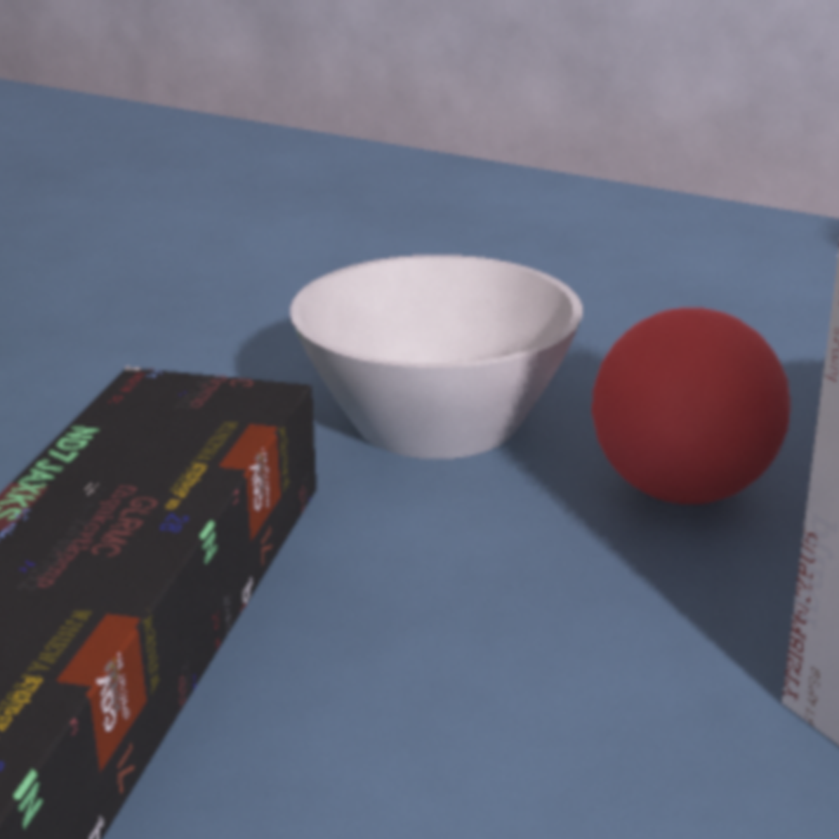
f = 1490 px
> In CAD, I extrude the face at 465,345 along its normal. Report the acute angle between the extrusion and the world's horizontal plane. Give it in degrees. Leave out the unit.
29
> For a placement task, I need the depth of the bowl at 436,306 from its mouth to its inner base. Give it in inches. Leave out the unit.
1.3
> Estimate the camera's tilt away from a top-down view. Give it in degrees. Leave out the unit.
63
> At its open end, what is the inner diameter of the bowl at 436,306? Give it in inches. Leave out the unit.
3.3
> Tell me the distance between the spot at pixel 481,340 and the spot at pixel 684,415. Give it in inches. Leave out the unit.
4.6
